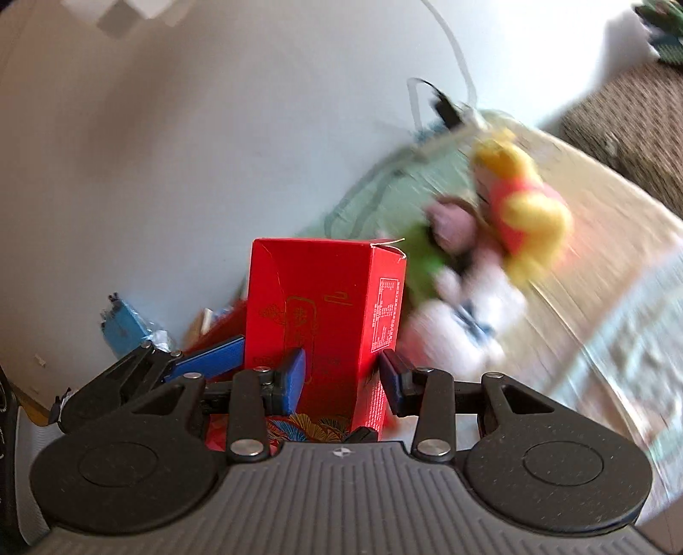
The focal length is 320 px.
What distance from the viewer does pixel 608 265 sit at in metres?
0.248

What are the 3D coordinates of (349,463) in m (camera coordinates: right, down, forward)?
(0.001, 0.035, 0.053)

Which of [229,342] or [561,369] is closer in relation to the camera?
[229,342]

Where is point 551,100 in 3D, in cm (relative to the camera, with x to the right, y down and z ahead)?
(57.5, -49.2, 63.9)

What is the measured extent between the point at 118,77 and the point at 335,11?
0.564m

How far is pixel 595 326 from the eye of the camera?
0.227 meters

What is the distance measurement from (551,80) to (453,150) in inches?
17.29

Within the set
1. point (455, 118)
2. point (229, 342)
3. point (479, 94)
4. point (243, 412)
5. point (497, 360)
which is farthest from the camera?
point (479, 94)

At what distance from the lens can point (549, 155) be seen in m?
0.403

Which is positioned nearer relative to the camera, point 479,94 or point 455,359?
point 455,359

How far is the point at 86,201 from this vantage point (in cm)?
71.1

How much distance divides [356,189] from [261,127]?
11.09 inches

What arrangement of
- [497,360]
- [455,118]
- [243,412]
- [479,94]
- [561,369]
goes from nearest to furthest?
[243,412]
[561,369]
[497,360]
[455,118]
[479,94]

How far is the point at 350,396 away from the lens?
126mm

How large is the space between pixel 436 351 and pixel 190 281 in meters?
0.857

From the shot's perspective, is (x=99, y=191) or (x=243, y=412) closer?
(x=243, y=412)

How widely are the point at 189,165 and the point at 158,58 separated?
30.6cm

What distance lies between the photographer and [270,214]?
2.664 feet

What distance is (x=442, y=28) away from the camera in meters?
0.549

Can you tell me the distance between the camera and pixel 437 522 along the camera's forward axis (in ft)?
0.124

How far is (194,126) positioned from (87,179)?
398 millimetres

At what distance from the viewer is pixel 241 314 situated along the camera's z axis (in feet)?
1.461

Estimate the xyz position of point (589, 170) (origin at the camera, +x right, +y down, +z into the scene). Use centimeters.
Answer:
(34.7, -15.2, 33.0)
